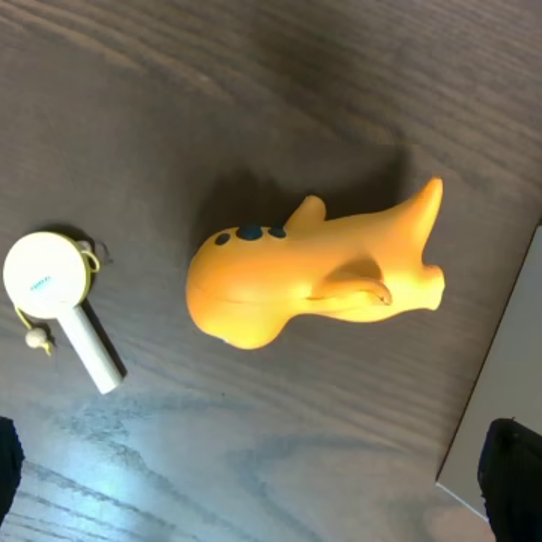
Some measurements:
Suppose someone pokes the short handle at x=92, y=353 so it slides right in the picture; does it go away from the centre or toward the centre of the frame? toward the centre
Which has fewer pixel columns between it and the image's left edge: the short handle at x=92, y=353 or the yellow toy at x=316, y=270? the short handle
